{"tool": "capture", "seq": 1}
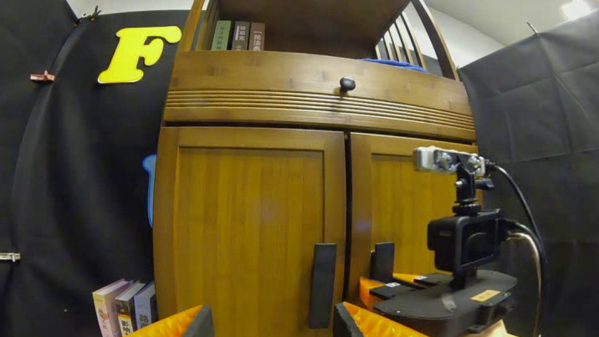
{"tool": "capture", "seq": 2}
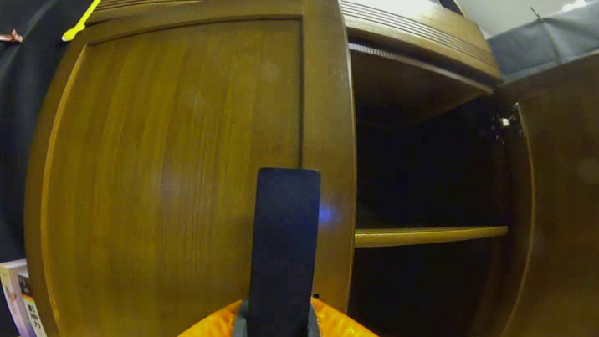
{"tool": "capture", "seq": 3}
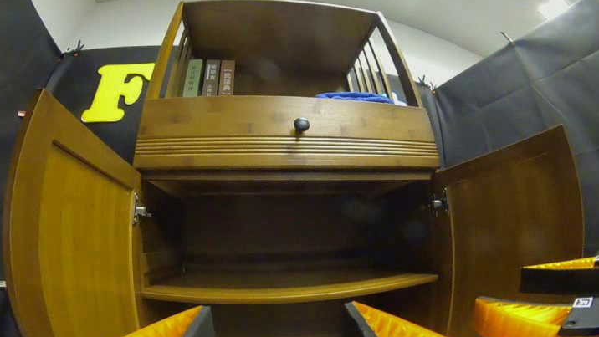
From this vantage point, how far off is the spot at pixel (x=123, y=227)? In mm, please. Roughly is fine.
Approximately 314 millimeters
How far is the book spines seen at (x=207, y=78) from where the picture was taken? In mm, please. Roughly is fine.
Approximately 722 millimeters
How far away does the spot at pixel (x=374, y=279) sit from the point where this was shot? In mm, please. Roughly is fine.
Approximately 475 millimeters
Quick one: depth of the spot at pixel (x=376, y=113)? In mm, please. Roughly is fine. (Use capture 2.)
Approximately 480 millimeters
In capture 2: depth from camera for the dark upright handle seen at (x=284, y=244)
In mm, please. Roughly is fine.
Approximately 110 millimeters
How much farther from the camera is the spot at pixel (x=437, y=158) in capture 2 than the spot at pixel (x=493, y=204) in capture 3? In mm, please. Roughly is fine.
97 millimeters
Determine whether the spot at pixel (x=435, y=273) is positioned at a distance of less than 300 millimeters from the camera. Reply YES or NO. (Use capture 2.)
NO
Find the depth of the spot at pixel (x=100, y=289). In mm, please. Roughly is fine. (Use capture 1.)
Approximately 397 millimeters
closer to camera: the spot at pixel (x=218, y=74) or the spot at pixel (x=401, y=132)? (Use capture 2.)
The spot at pixel (x=218, y=74)
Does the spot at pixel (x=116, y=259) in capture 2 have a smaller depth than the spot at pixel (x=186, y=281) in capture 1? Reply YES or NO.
YES
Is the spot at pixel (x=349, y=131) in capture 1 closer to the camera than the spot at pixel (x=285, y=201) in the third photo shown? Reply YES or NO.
YES
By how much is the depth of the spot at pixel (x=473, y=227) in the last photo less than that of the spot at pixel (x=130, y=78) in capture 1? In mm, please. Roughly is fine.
381 millimeters
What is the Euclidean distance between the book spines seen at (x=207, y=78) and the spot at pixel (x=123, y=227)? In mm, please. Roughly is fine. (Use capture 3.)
Approximately 574 millimeters
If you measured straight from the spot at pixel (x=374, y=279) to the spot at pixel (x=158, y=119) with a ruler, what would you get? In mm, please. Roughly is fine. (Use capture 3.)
Approximately 532 millimeters
